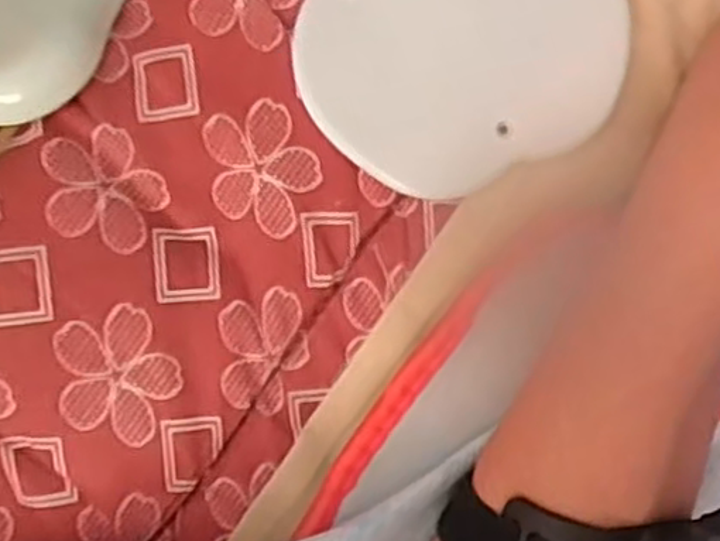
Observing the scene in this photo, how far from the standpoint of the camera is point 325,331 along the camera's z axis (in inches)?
12.13

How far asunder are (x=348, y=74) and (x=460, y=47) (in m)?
0.036

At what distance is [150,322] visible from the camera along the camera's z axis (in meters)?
0.301

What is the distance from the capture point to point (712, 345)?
0.247 metres

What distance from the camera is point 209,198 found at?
1.000 ft

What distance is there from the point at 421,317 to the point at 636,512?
0.089 m

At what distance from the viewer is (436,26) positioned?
288 mm

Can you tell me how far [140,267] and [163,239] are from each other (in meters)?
0.011

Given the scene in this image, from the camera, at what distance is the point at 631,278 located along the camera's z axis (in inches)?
9.09

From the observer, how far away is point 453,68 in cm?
29.0

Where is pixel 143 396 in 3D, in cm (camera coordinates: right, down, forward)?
(-6.5, 3.8, 30.4)

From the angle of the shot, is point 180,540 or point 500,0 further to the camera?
point 180,540

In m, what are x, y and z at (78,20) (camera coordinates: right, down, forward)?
(-0.084, -0.076, 0.296)

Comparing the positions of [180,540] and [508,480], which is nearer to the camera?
[508,480]

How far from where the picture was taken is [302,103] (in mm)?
293

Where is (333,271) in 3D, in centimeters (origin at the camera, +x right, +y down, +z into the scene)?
(-0.8, 0.0, 30.3)

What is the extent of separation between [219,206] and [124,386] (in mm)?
61

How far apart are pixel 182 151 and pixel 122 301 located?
0.161ft

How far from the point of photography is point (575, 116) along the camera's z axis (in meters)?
0.294

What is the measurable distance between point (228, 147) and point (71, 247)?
0.180 feet
